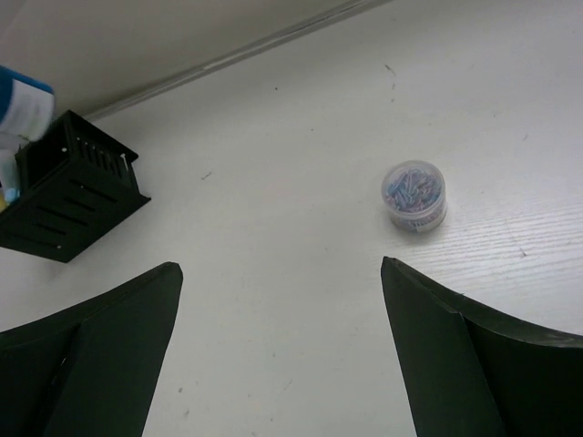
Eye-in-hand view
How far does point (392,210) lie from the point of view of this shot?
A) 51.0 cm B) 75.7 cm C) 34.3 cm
C
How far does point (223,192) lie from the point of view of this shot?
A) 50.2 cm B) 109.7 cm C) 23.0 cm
A
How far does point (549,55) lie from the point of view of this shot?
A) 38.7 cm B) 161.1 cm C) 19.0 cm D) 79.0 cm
A
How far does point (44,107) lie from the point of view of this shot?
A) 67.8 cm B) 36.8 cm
B
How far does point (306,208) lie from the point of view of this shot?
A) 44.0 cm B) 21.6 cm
A
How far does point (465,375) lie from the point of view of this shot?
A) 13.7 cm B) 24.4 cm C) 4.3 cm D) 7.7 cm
D
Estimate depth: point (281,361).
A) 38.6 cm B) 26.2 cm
A
